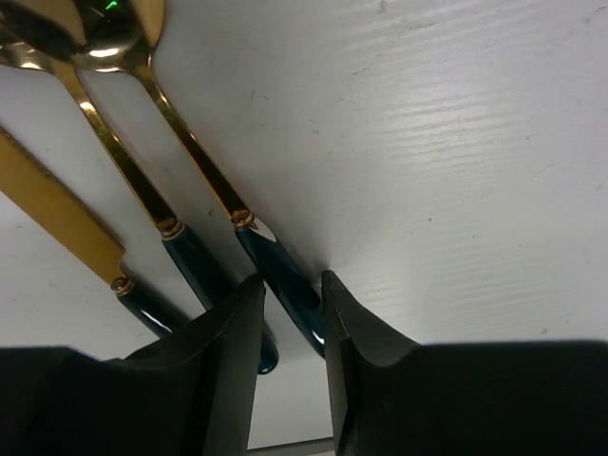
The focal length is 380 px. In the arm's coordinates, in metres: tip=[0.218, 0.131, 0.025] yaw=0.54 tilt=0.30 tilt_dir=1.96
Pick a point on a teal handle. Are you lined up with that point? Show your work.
Teal handle: pixel (281, 273)
Going straight down, the gripper lands at: (292, 279)
Offset right in the picture ≈ -0.005 m
Offset up in the picture ≈ 0.008 m
Picture right, in the arm's axes = (cos(yaw), sin(yaw)) = (cos(0.54), sin(0.54)) = (0.858, 0.514)
Picture up, in the arm's axes = (-sin(yaw), cos(yaw)) = (-0.514, 0.858)
Move = offset right × picture right + offset up × picture up = -0.005 × (0.858, 0.514) + 0.008 × (-0.514, 0.858) = (-0.008, 0.004) m
Goal = tip + move = (0.218, 0.131) + (-0.008, 0.004) = (0.210, 0.135) m
Distance to move = √((-0.008)² + 0.004²) = 0.009 m
Lined up (within 0.02 m)? 0.009 < 0.02, so yes
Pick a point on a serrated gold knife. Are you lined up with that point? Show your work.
Serrated gold knife: pixel (26, 180)
Going straight down, the gripper lands at: (292, 279)
Offset right in the picture ≈ -0.083 m
Offset up in the picture ≈ 0.048 m
Picture right, in the arm's axes = (cos(yaw), sin(yaw)) = (cos(0.54), sin(0.54)) = (0.858, 0.514)
Picture up, in the arm's axes = (-sin(yaw), cos(yaw)) = (-0.514, 0.858)
Move = offset right × picture right + offset up × picture up = -0.083 × (0.858, 0.514) + 0.048 × (-0.514, 0.858) = (-0.096, -0.001) m
Goal = tip + move = (0.218, 0.131) + (-0.096, -0.001) = (0.122, 0.130) m
Distance to move = √((-0.096)² + (-0.001)²) = 0.096 m
Lined up (within 0.02 m)? 0.096 ≥ 0.02, so no
